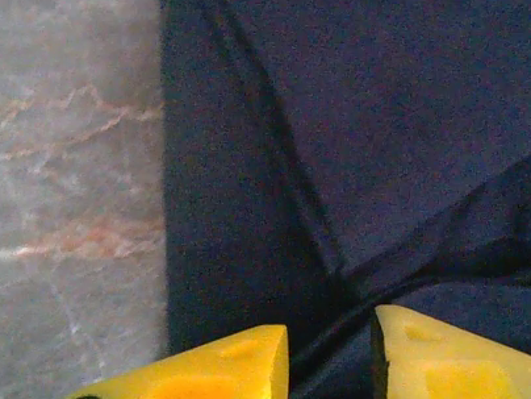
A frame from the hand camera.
### left/right distance from the fingertips to the navy t-shirt @ (460, 23)
I need it in centimetres.
2.8 centimeters to the right

### How far must the end effector move forward until its tips are level with the navy t-shirt @ (460, 23), in centimetres?
4.4 centimeters

### how much up/down does the arm need to go, in the gripper's own frame, to face the navy t-shirt @ (460, 23) straight on
I need it in centimetres.
4.6 centimeters up

